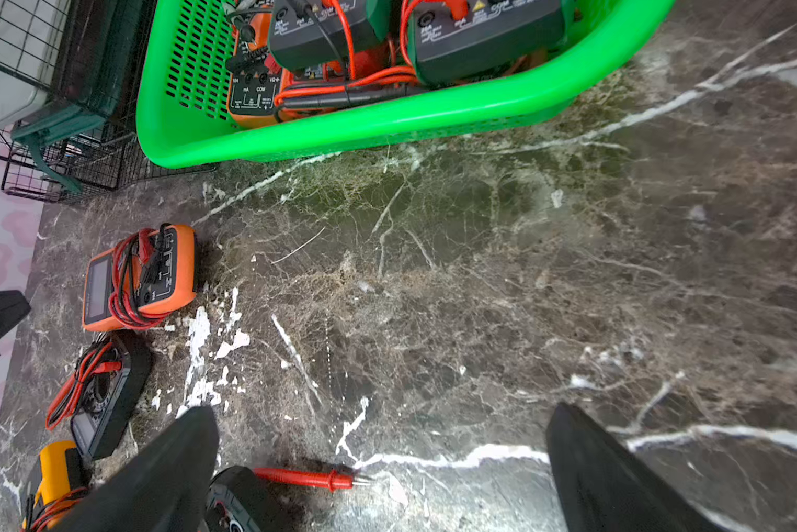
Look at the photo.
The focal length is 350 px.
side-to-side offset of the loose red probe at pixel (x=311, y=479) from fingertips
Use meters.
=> For the loose red probe at pixel (x=311, y=479): 0.052 meters left.
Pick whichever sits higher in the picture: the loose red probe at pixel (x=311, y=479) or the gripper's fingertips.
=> The gripper's fingertips are higher in the picture.
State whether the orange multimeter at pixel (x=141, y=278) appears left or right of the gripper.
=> Looks like left.
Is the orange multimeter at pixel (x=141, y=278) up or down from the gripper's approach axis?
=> To aim directly at the orange multimeter at pixel (x=141, y=278), the end effector must shift, in its own frame, down.
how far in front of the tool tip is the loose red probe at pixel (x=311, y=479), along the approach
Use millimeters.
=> Looks like 91 millimeters.
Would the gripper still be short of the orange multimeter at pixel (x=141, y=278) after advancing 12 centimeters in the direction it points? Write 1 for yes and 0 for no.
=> 1
